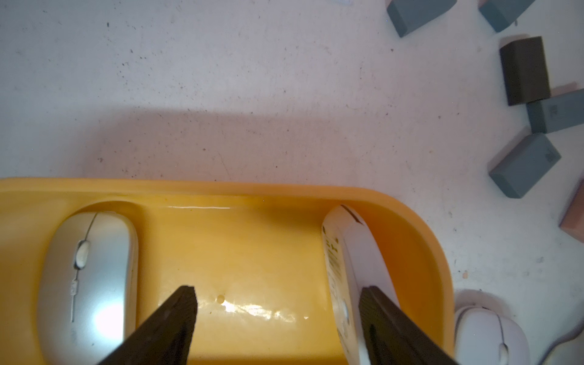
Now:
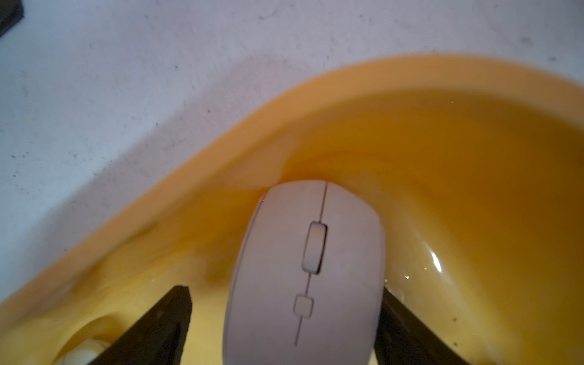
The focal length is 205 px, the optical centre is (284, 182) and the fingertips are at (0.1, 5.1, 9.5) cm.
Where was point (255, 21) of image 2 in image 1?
[342, 104]
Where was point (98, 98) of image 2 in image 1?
[223, 67]
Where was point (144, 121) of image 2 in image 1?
[244, 104]
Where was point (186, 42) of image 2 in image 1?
[299, 83]
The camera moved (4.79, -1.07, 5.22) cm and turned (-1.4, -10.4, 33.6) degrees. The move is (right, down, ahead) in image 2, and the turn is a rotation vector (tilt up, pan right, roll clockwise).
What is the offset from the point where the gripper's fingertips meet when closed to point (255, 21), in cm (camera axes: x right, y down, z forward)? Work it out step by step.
In image 1: (342, 104)
Lens distortion: small
With the camera's turn undone = (342, 104) rotated by (1.4, 10.4, -33.6) degrees = (324, 63)
Shift in x = 324 - 255 = 69 px
Pixels from centre = 324 - 284 = 40 px
Depth = (focal length * move right - pixels from centre * move ahead) / shift = (205 * 4.79 - 40 * 5.22) / 69 = (981.95 - 208.8) / 69 = 773.15 / 69 = 11.2 cm
Right of the camera ~ -1.6 cm
Down from the camera ~ -8.2 cm
Offset = (right, down, depth) - fingertips = (-1.6, -8.2, 11.2) - (0.1, 5.1, 9.5) = (-1.7, -13.3, 1.7) cm
Would closing now pinch that exact spot? no
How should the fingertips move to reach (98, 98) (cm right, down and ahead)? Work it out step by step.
In image 1: (223, 67)
Lens distortion: small
With the camera's turn undone = (223, 67) rotated by (1.4, 10.4, -33.6) degrees = (208, 108)
Shift in x = 208 - 98 = 110 px
Pixels from centre = 208 - 284 = -76 px
Depth = (focal length * move right - pixels from centre * move ahead) / shift = (205 * 4.79 - (-76) * 5.22) / 110 = (981.95 - (-396.72)) / 110 = 1378.67 / 110 = 12.5 cm
Right of the camera ~ -11.4 cm
Down from the camera ~ -4.8 cm
Offset = (right, down, depth) - fingertips = (-11.4, -4.8, 12.5) - (0.1, 5.1, 9.5) = (-11.5, -9.9, 3.0) cm
Would closing now pinch that exact spot? no
